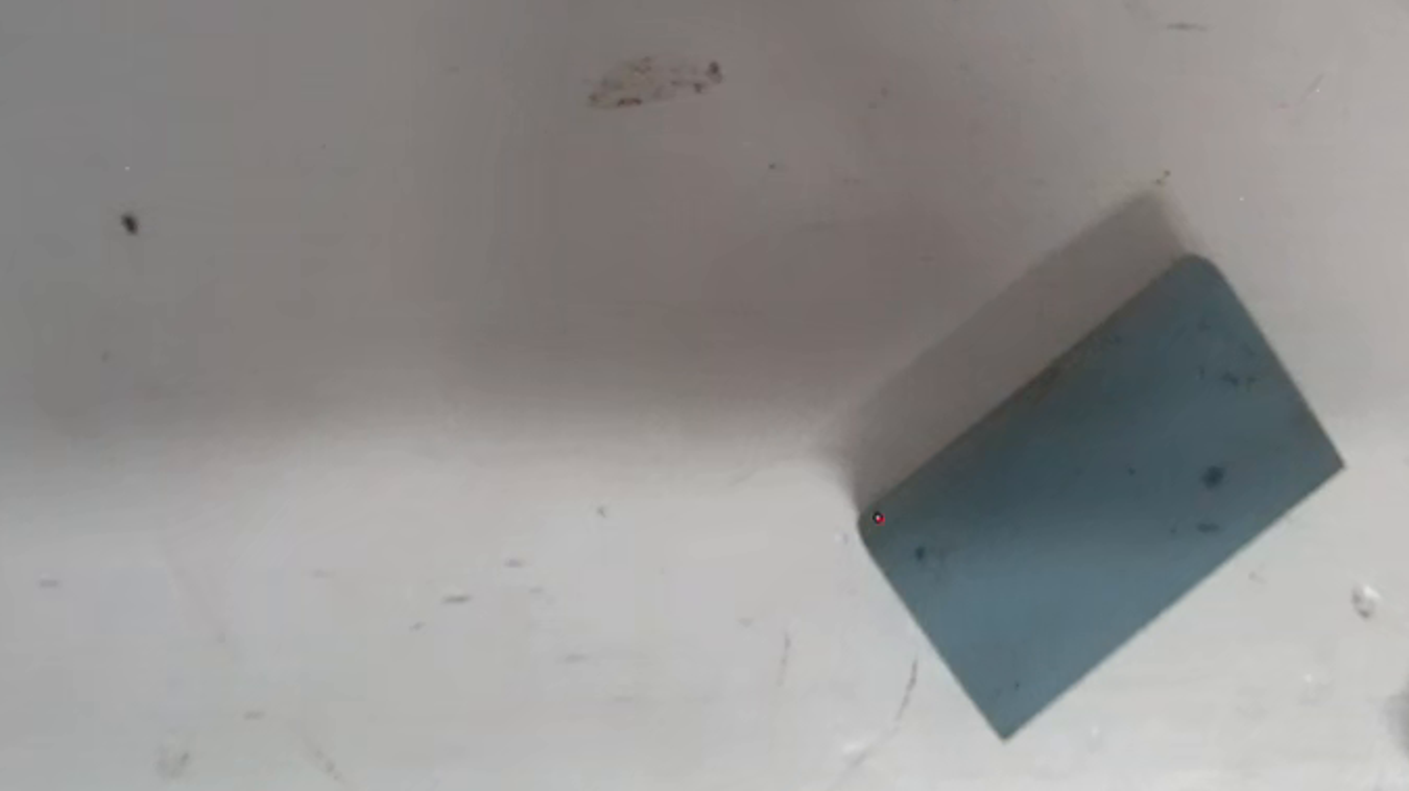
Prompt: Quick check: width of the blue eraser at (1159, 447)? In cm, please. Return JSON.
Response: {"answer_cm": 2.6}

Prompt: Report the depth value at the blue eraser at (1159, 447). In cm, please. Return JSON.
Response: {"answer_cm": 14.0}

Prompt: How long is the blue eraser at (1159, 447)? In cm, please. Return JSON.
Response: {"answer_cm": 4.3}

